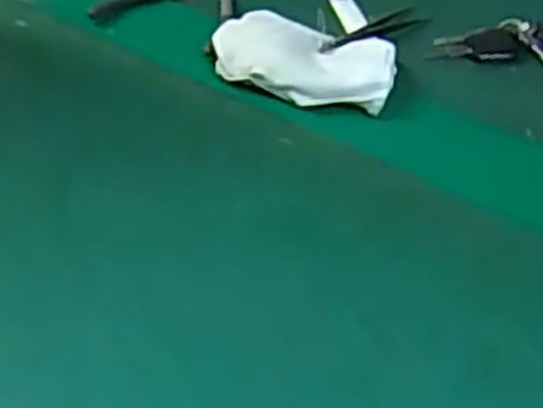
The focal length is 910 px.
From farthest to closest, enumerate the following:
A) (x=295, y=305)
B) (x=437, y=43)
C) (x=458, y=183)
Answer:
(x=437, y=43) > (x=458, y=183) > (x=295, y=305)

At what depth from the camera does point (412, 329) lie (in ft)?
1.54

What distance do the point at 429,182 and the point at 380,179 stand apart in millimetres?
30

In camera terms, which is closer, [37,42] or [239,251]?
[239,251]

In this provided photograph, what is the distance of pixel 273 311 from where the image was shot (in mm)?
480

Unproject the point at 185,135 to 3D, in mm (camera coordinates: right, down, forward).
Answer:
(-56, -44, 585)

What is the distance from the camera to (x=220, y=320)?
0.47 meters

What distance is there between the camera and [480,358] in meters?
0.46

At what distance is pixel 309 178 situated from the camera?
1.832 ft

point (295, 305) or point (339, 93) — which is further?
point (339, 93)

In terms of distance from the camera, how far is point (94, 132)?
1.931 feet

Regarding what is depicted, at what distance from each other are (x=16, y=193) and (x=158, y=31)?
0.629ft

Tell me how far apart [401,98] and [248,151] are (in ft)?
0.41

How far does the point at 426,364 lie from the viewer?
45.4cm

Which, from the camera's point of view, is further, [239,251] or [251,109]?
[251,109]

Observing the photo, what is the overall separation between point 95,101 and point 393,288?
25.1 centimetres

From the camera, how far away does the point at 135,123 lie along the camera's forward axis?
59.4 centimetres

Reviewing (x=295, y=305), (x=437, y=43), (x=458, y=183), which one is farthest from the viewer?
(x=437, y=43)

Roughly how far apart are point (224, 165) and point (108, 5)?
19.3 cm

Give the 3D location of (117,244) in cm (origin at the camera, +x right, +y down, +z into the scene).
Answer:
(-8.7, 2.2, 51.0)

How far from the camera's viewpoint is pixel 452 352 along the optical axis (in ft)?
1.51

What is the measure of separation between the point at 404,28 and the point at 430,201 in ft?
0.69

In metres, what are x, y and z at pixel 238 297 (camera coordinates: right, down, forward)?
(-0.018, 0.050, 0.487)
